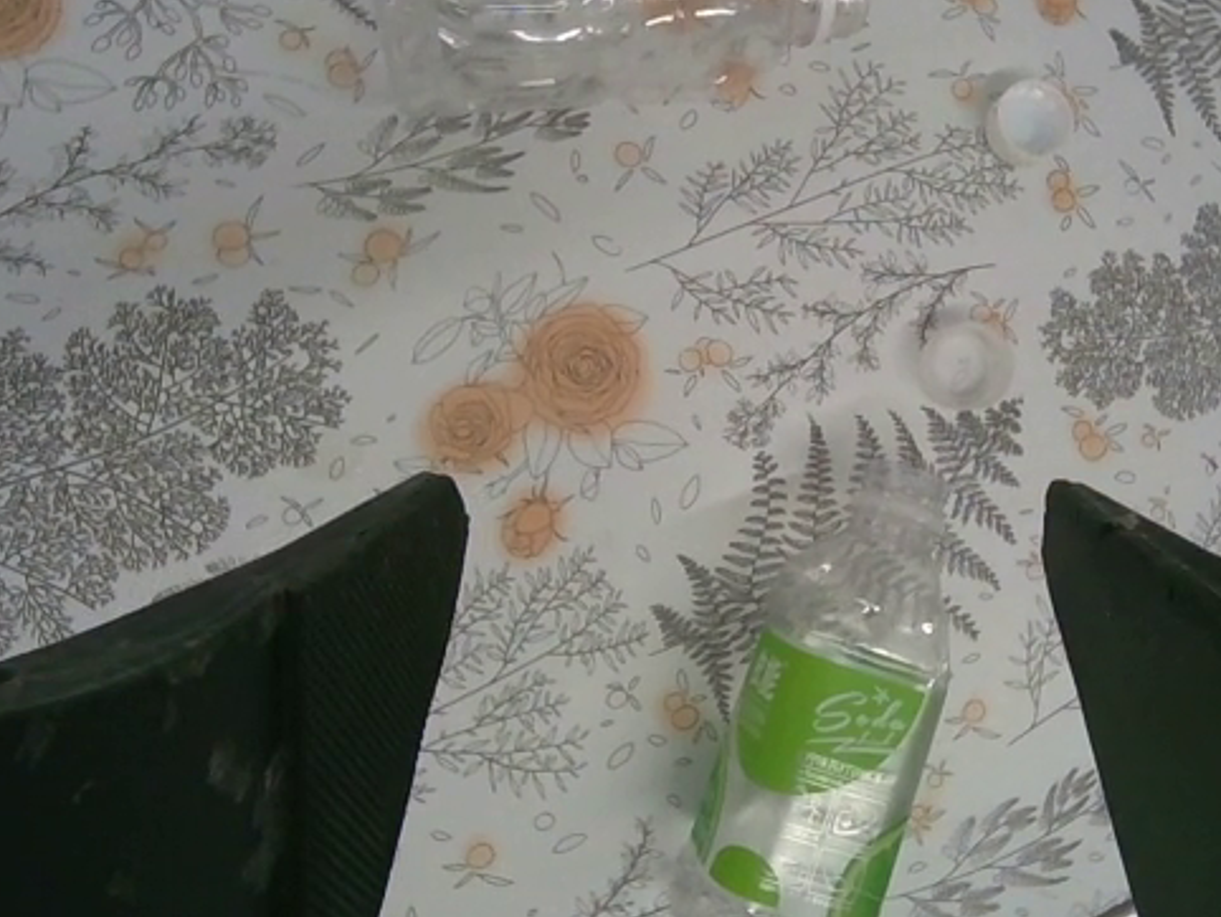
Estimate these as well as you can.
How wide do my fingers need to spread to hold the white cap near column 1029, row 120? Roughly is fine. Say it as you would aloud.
Four centimetres.
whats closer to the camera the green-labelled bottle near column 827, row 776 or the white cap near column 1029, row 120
The green-labelled bottle.
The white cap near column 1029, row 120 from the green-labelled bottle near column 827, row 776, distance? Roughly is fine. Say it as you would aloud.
Twenty-five centimetres.
